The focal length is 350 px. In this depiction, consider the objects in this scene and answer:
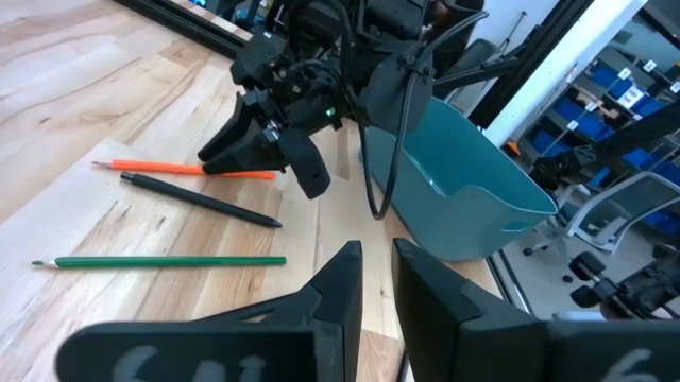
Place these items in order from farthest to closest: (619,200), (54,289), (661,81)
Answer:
(661,81)
(619,200)
(54,289)

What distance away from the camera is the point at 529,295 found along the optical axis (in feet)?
7.72

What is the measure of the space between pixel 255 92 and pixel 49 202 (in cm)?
19.8

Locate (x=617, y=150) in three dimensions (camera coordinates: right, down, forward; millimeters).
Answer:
(567, -91, 703)

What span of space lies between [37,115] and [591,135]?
5576 mm

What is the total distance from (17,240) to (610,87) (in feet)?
18.90

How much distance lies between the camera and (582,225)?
2662 millimetres

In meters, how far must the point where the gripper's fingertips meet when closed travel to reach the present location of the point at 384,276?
0.28

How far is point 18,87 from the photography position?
1.027 ft

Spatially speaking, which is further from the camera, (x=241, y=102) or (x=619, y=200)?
(x=619, y=200)

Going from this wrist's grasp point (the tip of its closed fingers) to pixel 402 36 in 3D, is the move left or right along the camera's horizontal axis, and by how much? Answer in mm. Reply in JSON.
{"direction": "right", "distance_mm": 40}

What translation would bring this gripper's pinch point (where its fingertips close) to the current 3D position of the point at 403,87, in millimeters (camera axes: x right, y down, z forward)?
(38, -105, 168)

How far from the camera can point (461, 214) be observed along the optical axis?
15.62 inches

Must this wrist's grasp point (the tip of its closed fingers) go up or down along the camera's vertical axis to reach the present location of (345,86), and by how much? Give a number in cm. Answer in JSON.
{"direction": "up", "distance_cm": 11.3}

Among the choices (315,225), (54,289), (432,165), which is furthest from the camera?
(432,165)

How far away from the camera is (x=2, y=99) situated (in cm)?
29.4

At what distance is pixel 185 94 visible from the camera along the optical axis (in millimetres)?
442

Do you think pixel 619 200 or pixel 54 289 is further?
pixel 619 200

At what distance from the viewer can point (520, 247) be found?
2.87m

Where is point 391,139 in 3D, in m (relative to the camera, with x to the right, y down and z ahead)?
(0.067, -0.076, 0.481)

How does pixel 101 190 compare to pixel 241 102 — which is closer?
pixel 101 190

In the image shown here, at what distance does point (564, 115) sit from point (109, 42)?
5.51 meters

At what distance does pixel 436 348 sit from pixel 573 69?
534.8 centimetres

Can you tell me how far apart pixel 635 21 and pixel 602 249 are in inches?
137.01

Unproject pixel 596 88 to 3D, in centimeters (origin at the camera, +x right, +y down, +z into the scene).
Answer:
(335.5, -140.1, 450.9)

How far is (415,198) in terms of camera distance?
44.4cm

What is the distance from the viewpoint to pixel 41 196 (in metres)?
0.25
